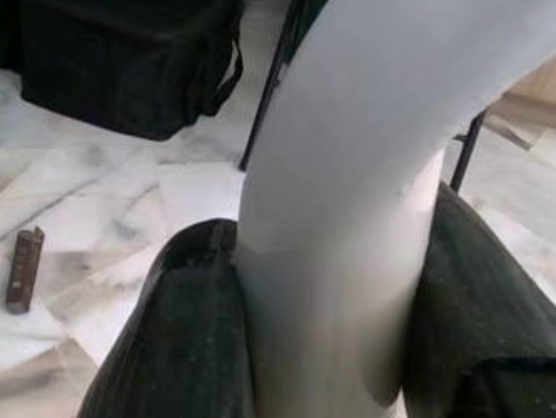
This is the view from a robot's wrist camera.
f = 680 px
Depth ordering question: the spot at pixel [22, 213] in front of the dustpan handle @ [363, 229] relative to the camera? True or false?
false
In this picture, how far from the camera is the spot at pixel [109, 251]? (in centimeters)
approximately 105.3 centimeters
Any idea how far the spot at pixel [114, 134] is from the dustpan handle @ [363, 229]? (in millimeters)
approximately 1303 millimeters
